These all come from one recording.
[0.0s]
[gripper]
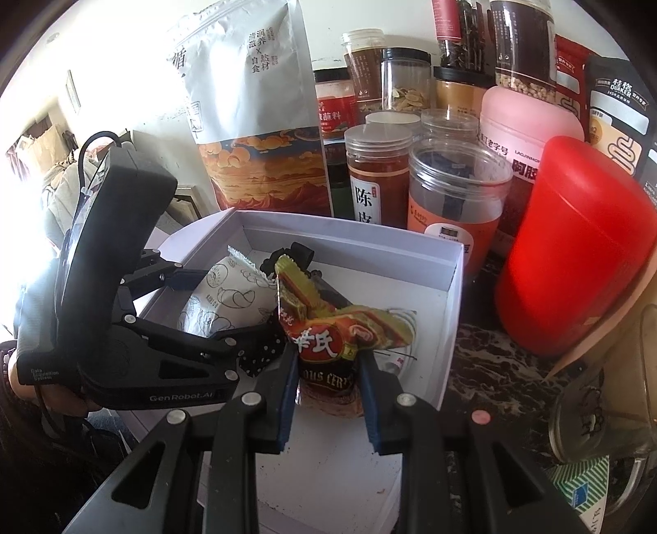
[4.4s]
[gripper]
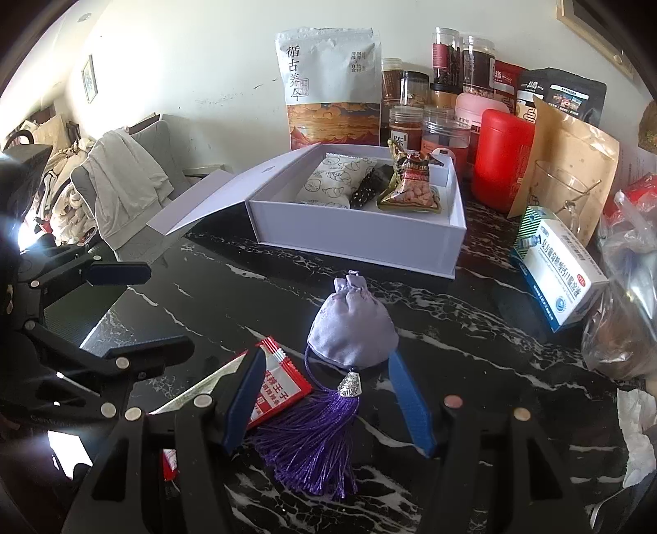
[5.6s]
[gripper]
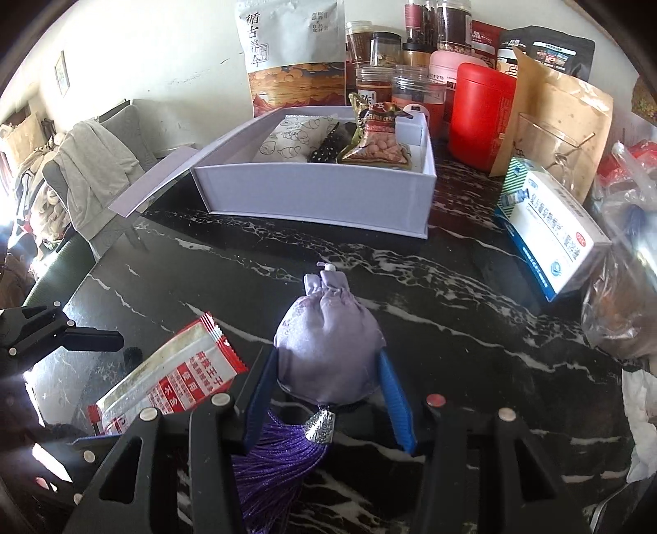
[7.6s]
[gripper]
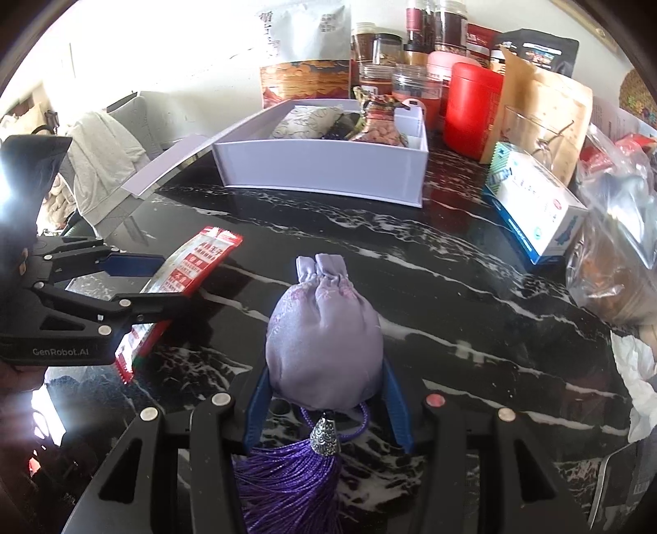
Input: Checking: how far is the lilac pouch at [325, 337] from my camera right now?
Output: 9.9 cm or so.
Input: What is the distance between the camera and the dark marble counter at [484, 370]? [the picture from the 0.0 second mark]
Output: I'd estimate 16.1 cm.
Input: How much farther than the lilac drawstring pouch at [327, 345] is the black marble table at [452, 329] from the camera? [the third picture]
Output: Approximately 3.5 cm.
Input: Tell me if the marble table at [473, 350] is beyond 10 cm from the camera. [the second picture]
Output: Yes
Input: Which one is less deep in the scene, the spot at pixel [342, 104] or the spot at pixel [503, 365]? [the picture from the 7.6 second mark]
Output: The spot at pixel [503, 365] is nearer.
